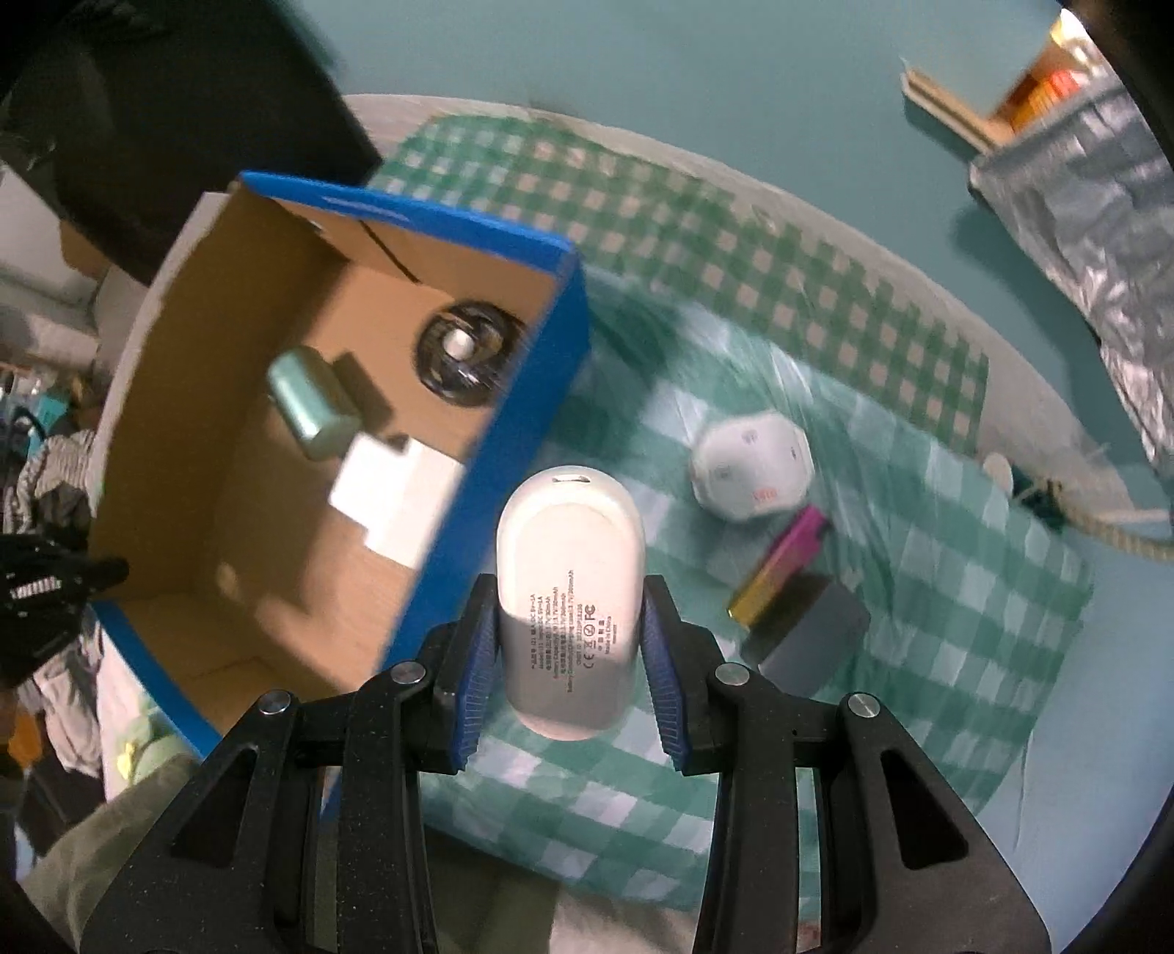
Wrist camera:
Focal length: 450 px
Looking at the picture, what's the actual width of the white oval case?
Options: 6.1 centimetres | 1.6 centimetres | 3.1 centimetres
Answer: 3.1 centimetres
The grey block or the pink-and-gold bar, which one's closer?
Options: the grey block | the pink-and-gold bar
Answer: the grey block
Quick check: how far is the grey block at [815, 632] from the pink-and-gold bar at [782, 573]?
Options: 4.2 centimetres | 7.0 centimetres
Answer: 4.2 centimetres
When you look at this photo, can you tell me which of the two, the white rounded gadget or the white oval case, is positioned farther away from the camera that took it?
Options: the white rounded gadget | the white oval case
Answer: the white rounded gadget
